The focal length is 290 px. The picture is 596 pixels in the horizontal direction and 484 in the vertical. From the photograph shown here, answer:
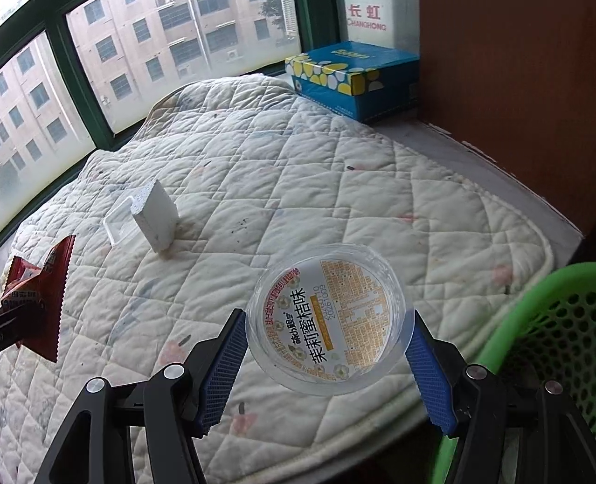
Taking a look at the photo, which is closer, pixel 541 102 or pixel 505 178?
pixel 541 102

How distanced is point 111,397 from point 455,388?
103mm

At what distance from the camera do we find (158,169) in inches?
17.31

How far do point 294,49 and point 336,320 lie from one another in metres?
0.808

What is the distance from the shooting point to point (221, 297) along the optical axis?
9.87 inches

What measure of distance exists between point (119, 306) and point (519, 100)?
492 millimetres

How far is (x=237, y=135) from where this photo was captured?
0.445 meters

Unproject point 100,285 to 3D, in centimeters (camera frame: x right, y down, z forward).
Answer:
(-24.9, 5.4, 29.6)

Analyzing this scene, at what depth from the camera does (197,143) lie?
0.465 meters

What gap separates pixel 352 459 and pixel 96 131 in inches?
31.47

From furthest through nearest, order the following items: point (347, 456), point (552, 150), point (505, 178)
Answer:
point (505, 178), point (552, 150), point (347, 456)

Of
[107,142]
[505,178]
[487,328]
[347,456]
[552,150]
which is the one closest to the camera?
[347,456]

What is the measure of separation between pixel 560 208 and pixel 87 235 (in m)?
0.655

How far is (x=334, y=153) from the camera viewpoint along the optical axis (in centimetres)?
35.6

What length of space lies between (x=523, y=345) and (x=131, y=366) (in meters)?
0.372

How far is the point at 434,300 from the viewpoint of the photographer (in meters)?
0.202

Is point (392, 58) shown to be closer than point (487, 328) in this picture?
No

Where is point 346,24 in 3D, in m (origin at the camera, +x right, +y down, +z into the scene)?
(0.118, -0.609, 0.625)

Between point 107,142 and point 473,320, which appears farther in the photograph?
point 107,142

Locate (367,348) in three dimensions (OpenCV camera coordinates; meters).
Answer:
(0.028, 0.044, 0.110)

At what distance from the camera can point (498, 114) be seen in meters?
0.250

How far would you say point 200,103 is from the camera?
0.560 metres

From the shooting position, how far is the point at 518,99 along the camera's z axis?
0.698ft
